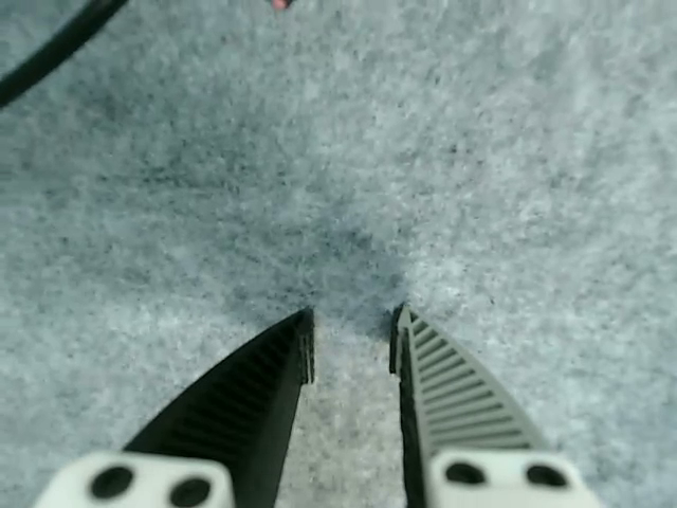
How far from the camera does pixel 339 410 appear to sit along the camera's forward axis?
5.06 inches

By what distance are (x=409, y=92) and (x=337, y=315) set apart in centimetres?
5.4

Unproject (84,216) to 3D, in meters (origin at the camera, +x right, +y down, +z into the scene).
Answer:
(-0.058, -0.009, 0.110)

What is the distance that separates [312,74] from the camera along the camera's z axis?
9.7cm

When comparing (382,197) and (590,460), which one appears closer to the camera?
(382,197)

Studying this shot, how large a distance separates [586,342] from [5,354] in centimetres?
14.8

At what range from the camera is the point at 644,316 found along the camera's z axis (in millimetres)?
115

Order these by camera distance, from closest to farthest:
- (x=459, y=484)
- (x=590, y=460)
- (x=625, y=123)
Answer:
(x=459, y=484)
(x=625, y=123)
(x=590, y=460)

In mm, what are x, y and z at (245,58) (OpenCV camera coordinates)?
(-19, -39, 96)

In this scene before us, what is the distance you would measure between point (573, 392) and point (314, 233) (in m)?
0.08

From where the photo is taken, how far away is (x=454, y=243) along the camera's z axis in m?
0.11

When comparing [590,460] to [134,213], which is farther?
[590,460]

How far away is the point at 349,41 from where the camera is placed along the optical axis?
0.10 meters

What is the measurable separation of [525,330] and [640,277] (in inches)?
1.12

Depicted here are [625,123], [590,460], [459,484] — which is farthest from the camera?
[590,460]

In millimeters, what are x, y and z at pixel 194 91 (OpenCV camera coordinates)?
(-30, -34, 99)

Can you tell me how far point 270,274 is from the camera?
0.11m

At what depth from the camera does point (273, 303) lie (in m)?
0.12

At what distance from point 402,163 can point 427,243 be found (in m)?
0.02

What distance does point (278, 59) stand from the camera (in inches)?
3.79

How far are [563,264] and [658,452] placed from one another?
6.6 centimetres

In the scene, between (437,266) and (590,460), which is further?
(590,460)

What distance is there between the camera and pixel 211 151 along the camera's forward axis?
0.340 feet
